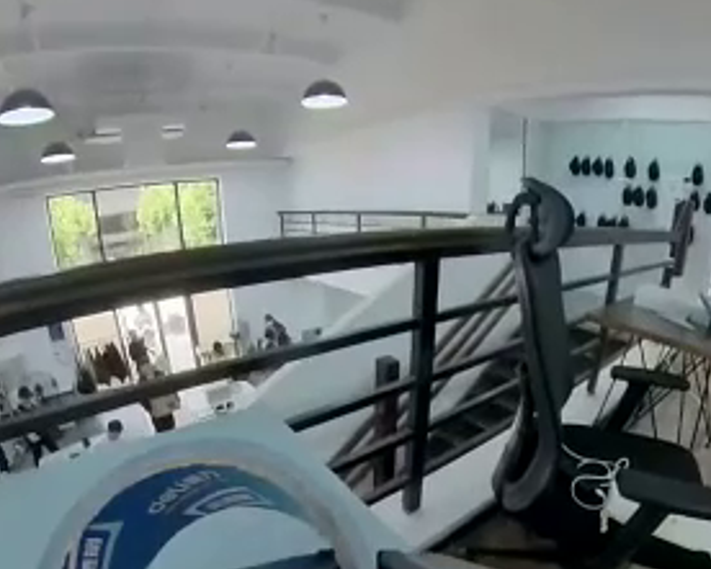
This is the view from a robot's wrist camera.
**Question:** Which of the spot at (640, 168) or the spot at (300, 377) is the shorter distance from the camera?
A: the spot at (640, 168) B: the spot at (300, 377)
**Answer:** B: the spot at (300, 377)

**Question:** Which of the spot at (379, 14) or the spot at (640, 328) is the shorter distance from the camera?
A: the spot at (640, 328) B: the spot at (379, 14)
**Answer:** A: the spot at (640, 328)

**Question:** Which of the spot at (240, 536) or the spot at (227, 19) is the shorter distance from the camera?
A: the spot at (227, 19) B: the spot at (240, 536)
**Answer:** B: the spot at (240, 536)

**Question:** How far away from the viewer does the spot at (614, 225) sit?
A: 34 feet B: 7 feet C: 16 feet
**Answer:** C: 16 feet

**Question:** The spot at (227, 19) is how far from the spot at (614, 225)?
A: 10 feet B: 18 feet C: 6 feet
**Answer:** B: 18 feet

